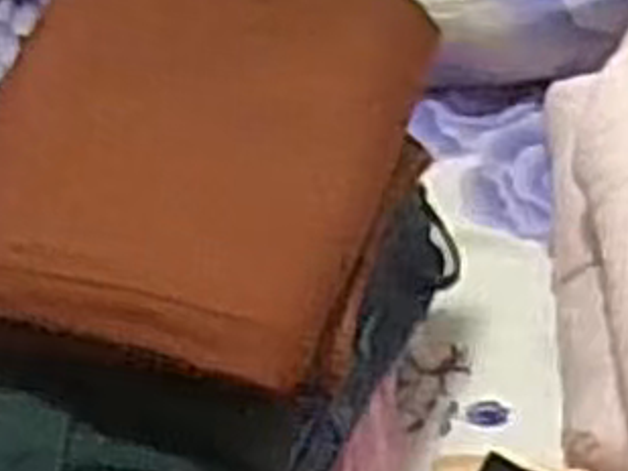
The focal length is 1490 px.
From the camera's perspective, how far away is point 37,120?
0.650 metres

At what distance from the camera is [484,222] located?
91.5cm

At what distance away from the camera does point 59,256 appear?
0.624m

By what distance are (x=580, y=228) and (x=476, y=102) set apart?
9.12 inches

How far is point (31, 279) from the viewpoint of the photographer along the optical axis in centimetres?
62.3

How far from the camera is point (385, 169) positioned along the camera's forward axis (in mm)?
682

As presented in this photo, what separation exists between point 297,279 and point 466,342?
225 millimetres

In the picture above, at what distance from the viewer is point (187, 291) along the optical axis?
623 mm

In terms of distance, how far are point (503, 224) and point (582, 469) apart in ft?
0.756

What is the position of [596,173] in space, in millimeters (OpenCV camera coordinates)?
(145, -32, 767)

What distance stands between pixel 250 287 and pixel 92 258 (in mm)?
68

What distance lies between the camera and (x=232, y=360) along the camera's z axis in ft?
2.011

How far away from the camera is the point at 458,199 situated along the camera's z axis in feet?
3.052

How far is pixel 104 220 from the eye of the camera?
0.630 meters

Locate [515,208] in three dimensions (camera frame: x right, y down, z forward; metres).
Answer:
(0.124, -0.017, 0.923)

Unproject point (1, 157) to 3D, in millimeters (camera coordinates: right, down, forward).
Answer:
(-135, -34, 646)

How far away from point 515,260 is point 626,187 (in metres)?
0.149
